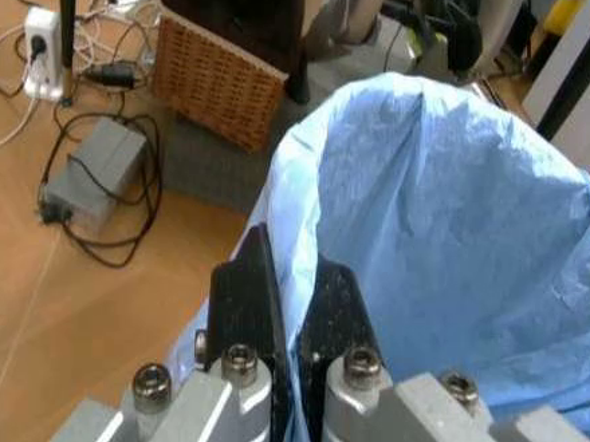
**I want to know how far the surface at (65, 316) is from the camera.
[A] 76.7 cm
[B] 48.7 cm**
[A] 76.7 cm

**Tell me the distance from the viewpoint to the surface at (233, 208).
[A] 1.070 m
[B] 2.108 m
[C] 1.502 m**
[A] 1.070 m

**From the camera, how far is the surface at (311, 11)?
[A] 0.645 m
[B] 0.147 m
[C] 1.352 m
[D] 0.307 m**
[C] 1.352 m

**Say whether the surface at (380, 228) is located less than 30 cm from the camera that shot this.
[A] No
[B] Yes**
[B] Yes

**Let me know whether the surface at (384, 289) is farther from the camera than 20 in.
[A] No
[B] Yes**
[A] No

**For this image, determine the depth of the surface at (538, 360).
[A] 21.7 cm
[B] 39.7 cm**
[A] 21.7 cm

